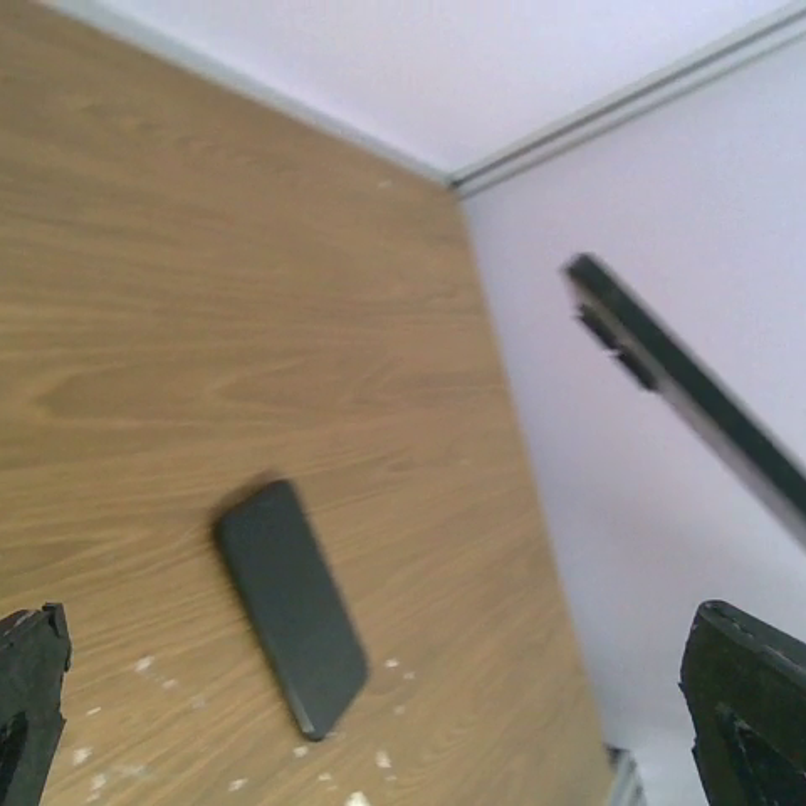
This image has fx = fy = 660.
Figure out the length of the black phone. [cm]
14.5 centimeters

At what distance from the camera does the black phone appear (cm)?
38.3 centimeters

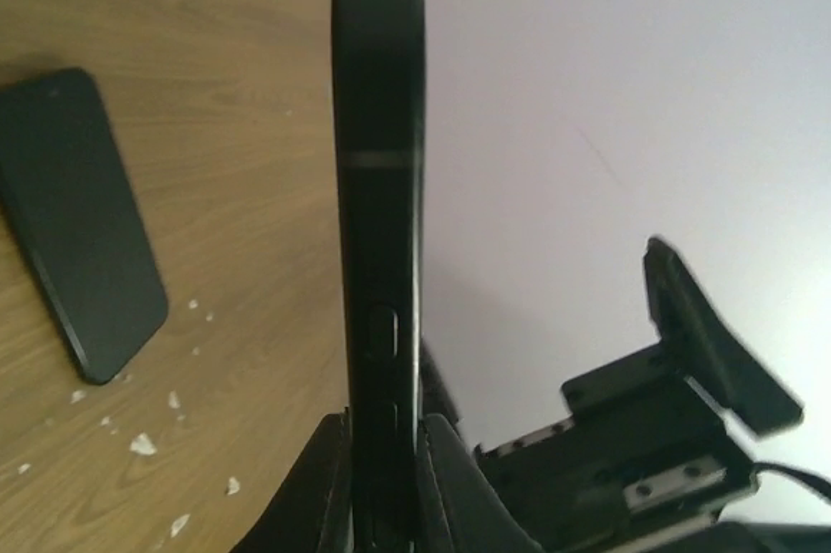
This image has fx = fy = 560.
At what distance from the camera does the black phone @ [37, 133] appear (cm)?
23.9 centimeters

